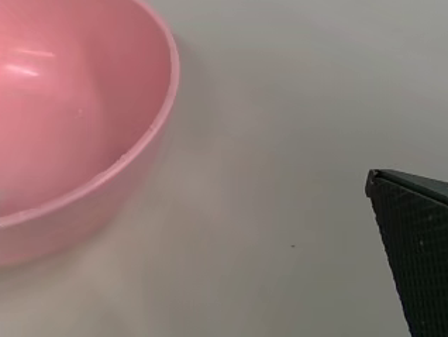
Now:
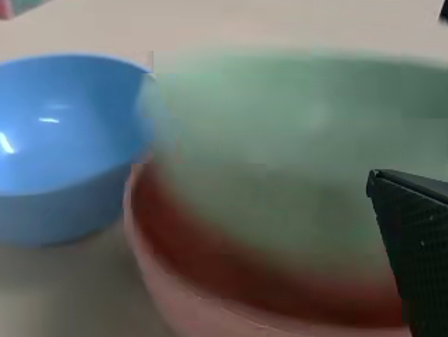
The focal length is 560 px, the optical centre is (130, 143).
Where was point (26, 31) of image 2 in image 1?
out of view
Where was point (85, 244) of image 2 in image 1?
out of view
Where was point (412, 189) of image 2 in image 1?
on the gripper
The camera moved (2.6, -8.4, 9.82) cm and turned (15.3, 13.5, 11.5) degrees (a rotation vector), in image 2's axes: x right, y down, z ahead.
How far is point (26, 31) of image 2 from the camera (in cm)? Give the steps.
In image 1: out of view, so can't triangulate
Depth by eye ≈ 53.1 cm
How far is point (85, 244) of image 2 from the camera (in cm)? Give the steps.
In image 1: out of view, so can't triangulate
Depth by eye ≈ 27.3 cm
